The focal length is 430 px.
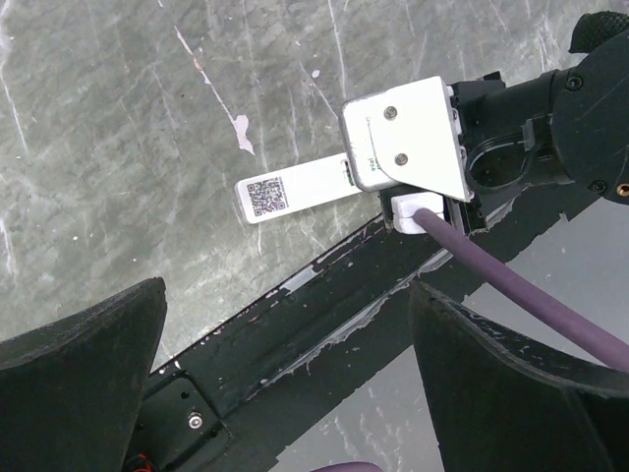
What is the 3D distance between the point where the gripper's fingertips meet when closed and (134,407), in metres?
0.060

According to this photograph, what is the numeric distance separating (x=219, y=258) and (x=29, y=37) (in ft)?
0.687

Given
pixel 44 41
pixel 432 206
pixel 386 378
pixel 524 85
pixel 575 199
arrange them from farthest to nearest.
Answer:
pixel 575 199
pixel 386 378
pixel 44 41
pixel 524 85
pixel 432 206

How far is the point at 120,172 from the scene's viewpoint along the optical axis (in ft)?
1.039

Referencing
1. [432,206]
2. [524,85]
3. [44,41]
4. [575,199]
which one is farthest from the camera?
[575,199]

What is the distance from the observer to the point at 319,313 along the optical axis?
14.54 inches

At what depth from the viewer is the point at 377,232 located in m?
0.385

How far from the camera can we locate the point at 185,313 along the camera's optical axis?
1.096 feet

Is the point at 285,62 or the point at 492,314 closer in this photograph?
the point at 285,62

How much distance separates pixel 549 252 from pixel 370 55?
0.891 ft

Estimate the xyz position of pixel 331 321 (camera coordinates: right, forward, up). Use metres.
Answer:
(0.015, 0.372, -0.074)

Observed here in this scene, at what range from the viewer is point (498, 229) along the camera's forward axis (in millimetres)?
422

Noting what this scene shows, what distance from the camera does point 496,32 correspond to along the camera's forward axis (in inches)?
16.66

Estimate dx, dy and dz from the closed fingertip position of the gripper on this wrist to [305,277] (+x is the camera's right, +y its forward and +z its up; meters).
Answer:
(0.002, 0.215, -0.017)

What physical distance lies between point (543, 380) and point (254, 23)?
35.3 centimetres

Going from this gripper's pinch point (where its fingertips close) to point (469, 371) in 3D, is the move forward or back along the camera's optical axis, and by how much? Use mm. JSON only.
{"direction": "back", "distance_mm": 54}

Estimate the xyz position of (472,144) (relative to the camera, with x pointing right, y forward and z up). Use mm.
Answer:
(83, 227, 49)

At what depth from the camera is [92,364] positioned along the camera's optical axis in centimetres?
9.6

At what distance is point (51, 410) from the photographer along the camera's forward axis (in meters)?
0.081

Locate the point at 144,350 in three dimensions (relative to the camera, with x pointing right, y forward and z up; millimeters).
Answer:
(-52, 129, -35)

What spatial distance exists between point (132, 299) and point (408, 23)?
373 millimetres

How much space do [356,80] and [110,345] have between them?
0.330 metres

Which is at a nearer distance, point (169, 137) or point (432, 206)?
point (432, 206)

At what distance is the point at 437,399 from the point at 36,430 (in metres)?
0.095

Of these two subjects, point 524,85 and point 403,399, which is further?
point 403,399

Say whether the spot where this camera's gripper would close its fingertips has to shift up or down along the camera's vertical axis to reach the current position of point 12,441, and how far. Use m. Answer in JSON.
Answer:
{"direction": "down", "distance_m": 0.017}

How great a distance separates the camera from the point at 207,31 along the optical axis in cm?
33.5
